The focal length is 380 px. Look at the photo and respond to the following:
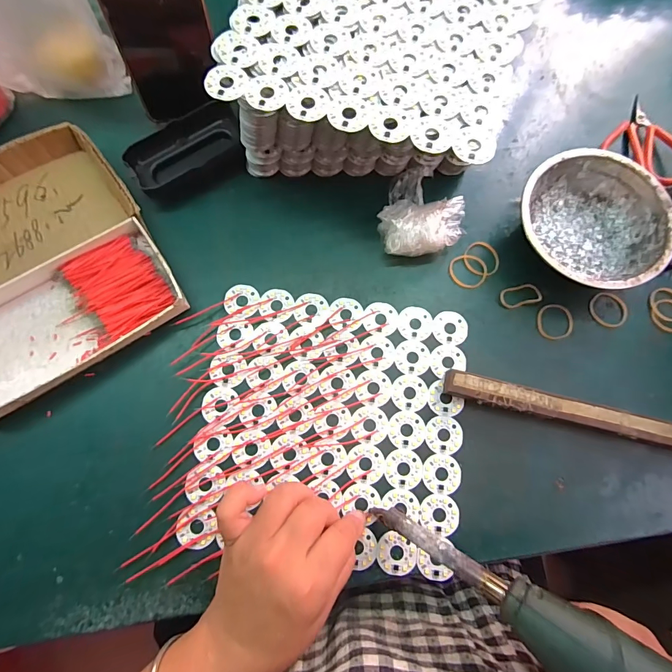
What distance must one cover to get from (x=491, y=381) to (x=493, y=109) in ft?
0.670

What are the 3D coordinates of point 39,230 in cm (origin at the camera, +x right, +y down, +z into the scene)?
(-26.3, -9.3, 33.8)

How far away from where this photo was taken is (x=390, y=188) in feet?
1.179

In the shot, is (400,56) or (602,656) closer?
(602,656)

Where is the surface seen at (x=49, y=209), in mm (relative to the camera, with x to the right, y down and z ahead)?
(-258, -113, 344)

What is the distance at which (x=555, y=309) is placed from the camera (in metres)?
0.337

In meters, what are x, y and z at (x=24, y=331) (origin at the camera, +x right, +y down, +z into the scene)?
(-0.261, -0.004, 0.316)

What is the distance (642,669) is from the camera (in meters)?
0.170

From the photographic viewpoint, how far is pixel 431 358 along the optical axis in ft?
1.060

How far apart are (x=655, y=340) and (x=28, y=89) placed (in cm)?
62.9

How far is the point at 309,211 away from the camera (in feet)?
1.176

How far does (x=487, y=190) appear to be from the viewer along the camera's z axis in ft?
1.206

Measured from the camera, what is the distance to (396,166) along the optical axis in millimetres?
359

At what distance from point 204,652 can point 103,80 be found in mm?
482

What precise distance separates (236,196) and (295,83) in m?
0.114

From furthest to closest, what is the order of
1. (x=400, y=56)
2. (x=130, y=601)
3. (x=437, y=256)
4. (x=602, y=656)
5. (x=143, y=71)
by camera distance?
1. (x=143, y=71)
2. (x=437, y=256)
3. (x=400, y=56)
4. (x=130, y=601)
5. (x=602, y=656)

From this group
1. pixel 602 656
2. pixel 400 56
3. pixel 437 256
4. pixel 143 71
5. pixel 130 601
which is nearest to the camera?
pixel 602 656

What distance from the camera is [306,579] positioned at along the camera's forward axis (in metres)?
0.213

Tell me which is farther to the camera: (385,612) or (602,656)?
(385,612)

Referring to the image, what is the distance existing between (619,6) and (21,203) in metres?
0.674

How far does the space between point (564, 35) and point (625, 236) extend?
0.814ft

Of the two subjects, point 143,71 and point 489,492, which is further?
point 143,71

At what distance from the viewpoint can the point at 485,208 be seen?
0.364 metres
